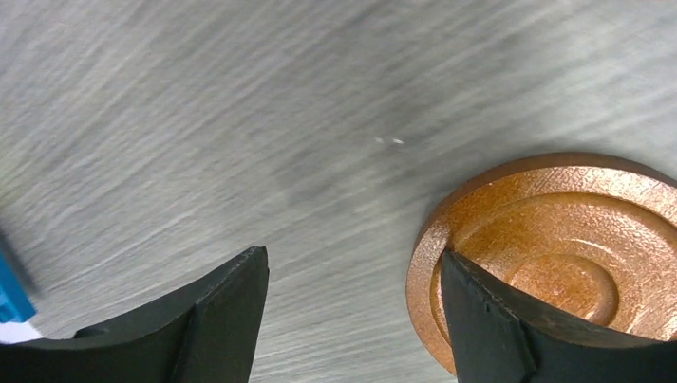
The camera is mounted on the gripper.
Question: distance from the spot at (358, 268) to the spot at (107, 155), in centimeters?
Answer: around 12 centimeters

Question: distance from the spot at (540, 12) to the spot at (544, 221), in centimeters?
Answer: around 6 centimeters

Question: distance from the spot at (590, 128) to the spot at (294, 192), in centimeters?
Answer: around 11 centimeters

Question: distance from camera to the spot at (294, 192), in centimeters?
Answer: around 17 centimeters

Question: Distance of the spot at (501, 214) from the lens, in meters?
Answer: around 0.14 meters

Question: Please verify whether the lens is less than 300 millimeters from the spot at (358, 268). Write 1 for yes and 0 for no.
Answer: 1

